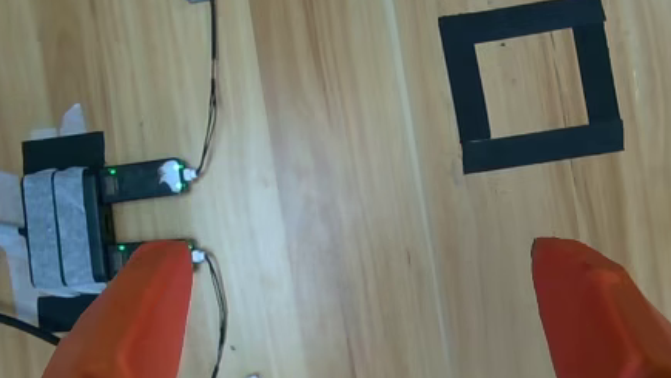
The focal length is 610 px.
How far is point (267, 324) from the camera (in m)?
0.39
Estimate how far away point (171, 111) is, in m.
0.40
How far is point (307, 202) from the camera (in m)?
0.39
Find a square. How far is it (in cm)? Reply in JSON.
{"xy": [466, 93], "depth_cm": 38.6}
